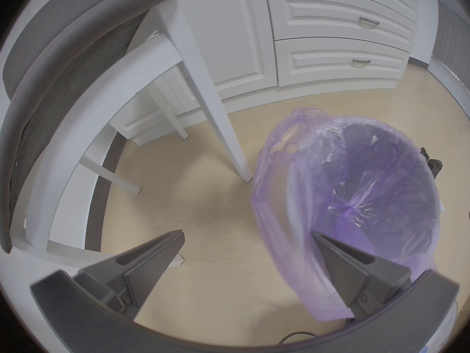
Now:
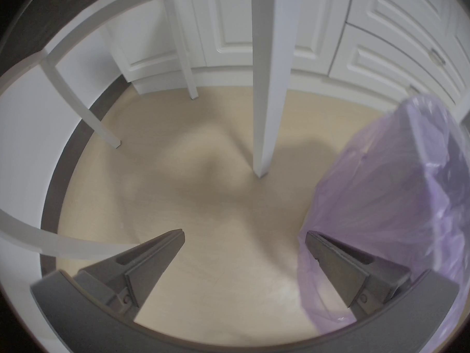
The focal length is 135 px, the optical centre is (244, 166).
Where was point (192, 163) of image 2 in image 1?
[200, 187]
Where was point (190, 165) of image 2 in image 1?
[199, 189]
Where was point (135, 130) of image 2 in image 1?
[148, 176]
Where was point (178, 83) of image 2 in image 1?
[169, 129]
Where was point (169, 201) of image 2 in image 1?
[192, 218]
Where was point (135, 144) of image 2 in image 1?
[152, 186]
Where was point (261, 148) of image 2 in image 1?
[237, 164]
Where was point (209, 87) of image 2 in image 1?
[193, 125]
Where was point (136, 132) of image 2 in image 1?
[150, 177]
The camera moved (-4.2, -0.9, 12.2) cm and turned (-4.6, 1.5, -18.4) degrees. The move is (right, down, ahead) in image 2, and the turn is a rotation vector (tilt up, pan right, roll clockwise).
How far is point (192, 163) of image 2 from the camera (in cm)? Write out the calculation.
Match in image 1: (200, 187)
Lens distortion: small
With the camera's turn undone = (200, 187) rotated by (4.6, -1.5, 18.4) degrees = (194, 161)
Disparity in x = 194 - 192 = 2 px, too small to triangulate
Estimated depth: about 31.3 cm
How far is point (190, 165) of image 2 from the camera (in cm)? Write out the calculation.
Match in image 1: (199, 189)
Lens distortion: small
With the camera's turn undone = (199, 189) rotated by (4.6, -1.5, 18.4) degrees = (192, 162)
Disparity in y = 162 - 165 = -3 px, too small to triangulate
Estimated depth: about 31.0 cm
